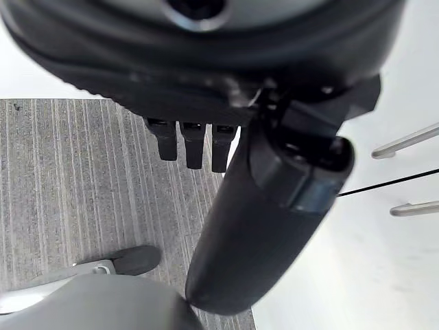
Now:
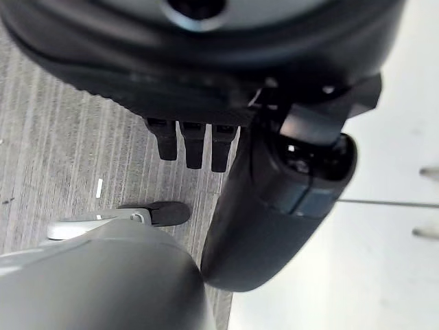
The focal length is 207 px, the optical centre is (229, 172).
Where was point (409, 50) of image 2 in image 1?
hidden
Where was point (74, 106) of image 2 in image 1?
[26, 199]
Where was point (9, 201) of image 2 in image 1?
out of view
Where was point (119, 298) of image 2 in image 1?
out of view
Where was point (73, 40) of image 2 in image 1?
on the gripper
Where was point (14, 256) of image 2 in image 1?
out of view
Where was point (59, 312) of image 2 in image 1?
out of view
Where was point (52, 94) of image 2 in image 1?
out of view
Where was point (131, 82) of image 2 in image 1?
on the gripper
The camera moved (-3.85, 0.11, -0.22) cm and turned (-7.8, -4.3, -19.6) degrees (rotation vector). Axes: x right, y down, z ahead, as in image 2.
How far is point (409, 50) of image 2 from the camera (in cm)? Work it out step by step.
Same point in image 1: hidden, so can't triangulate
Estimated depth ≈ 24.6 cm
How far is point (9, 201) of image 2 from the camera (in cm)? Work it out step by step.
Same point in image 1: out of view, so can't triangulate
Estimated depth ≈ 48.6 cm
